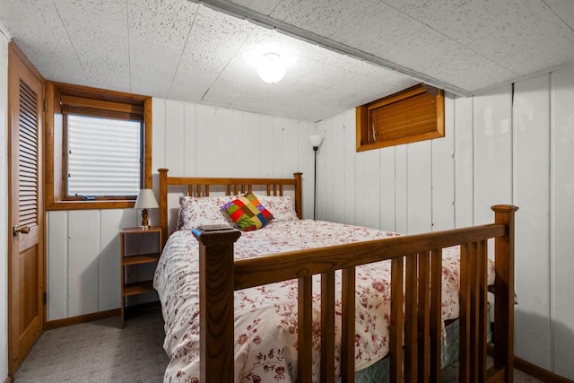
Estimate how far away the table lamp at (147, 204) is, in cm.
247.1
